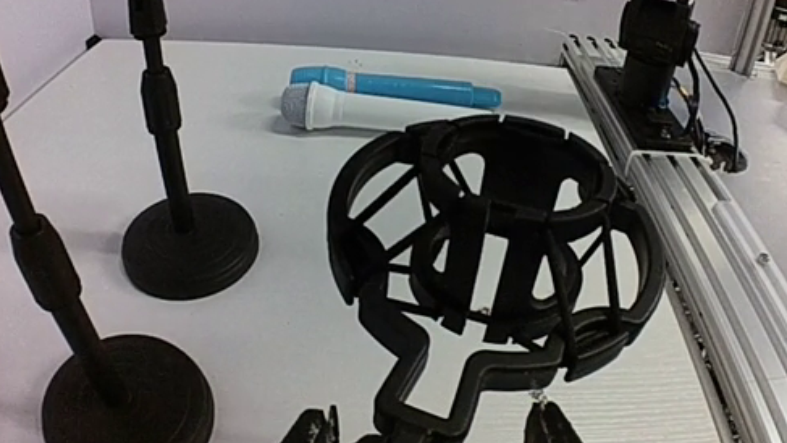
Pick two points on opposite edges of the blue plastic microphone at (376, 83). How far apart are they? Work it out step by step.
True size ≈ 23.4 cm
Edge pixels: (291, 73), (501, 99)
Size in pixels = √((501 − 291)² + (99 − 73)²) = 212 px
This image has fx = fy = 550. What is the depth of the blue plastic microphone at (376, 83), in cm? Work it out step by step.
Depth = focal length × true size ÷ size in pixels = 550 × 23.4 ÷ 212 = 60.7 cm
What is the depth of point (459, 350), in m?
0.343
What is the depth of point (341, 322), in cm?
35.4
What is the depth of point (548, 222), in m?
0.122
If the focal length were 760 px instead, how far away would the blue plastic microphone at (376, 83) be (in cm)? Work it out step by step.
Depth = focal length × true size ÷ size in pixels = 760 × 23.4 ÷ 212 = 83.9 cm
